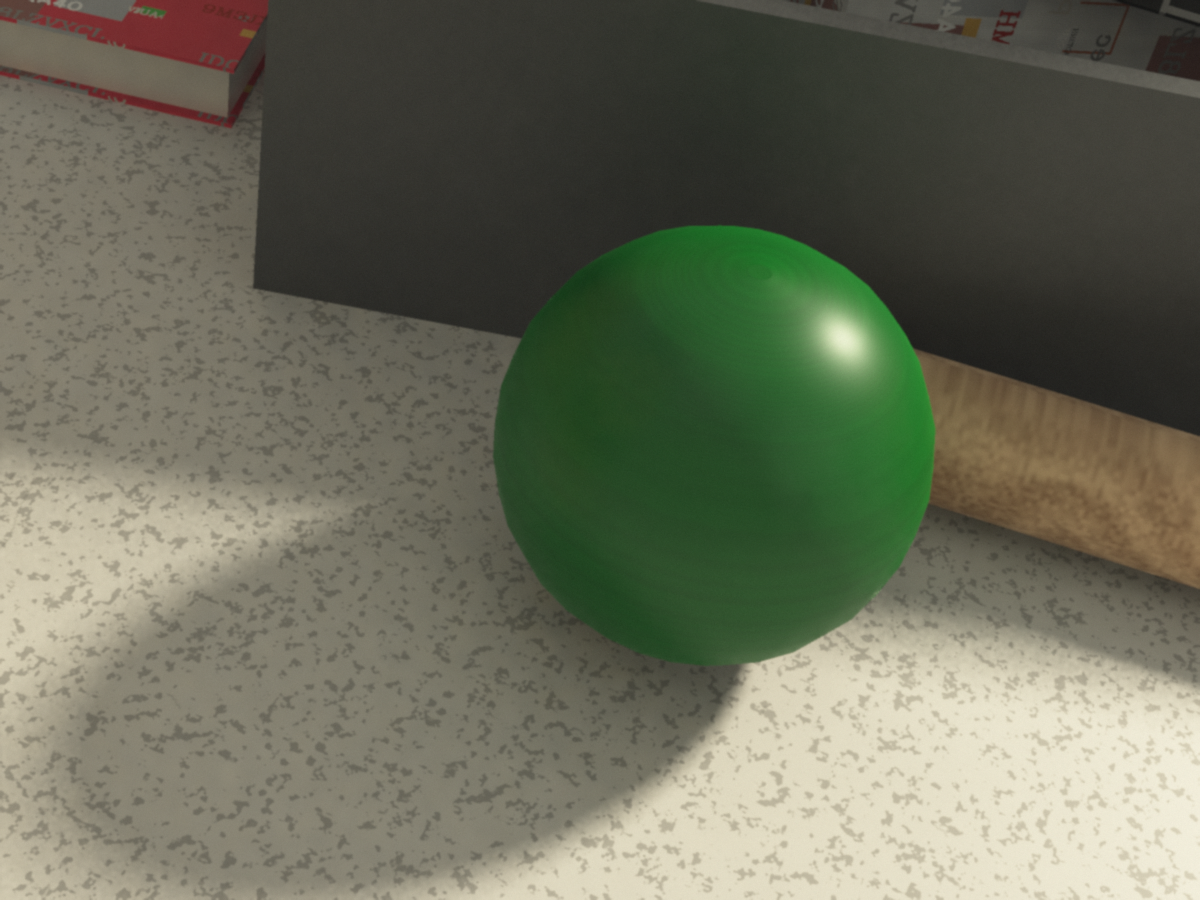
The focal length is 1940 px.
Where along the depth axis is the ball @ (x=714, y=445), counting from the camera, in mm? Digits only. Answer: 262
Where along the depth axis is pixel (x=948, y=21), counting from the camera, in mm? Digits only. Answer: 407
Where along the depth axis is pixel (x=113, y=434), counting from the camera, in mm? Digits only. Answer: 324
